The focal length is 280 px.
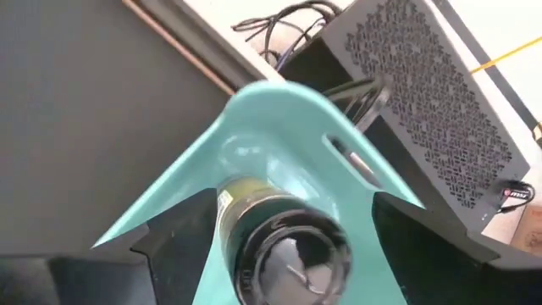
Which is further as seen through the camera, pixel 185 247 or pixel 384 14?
pixel 384 14

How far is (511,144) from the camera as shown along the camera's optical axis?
2.155 feet

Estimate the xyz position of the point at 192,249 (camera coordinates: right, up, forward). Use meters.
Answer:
(-0.023, -0.028, 0.079)

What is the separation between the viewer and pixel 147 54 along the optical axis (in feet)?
0.580

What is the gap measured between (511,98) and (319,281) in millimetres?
1875

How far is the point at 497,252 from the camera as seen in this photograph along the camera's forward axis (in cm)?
6.1

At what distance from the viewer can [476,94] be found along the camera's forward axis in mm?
621

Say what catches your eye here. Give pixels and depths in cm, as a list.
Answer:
- dark olive jar (284,237): 9.3 cm

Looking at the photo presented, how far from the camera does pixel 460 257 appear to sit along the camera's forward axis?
6.4 centimetres

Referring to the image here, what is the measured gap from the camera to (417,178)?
0.587 meters

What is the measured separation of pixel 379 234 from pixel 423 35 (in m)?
0.617

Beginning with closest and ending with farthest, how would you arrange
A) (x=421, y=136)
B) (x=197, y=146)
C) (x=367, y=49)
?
(x=197, y=146) → (x=367, y=49) → (x=421, y=136)

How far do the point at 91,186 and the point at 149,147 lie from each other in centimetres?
4.2

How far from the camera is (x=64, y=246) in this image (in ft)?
0.552

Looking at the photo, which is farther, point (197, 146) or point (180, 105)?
point (180, 105)

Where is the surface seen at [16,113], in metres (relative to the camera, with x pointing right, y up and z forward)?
(-0.150, 0.023, 0.159)

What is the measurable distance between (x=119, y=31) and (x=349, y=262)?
0.185 m

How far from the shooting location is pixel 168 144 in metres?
0.183
